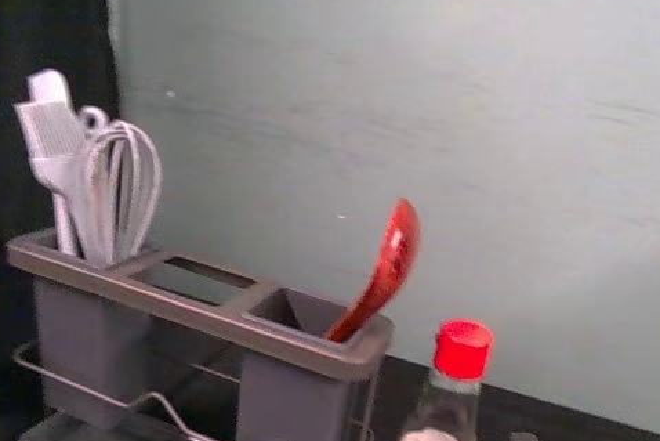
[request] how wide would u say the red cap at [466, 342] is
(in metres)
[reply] The breadth of the red cap at [466, 342] is about 0.028 metres.
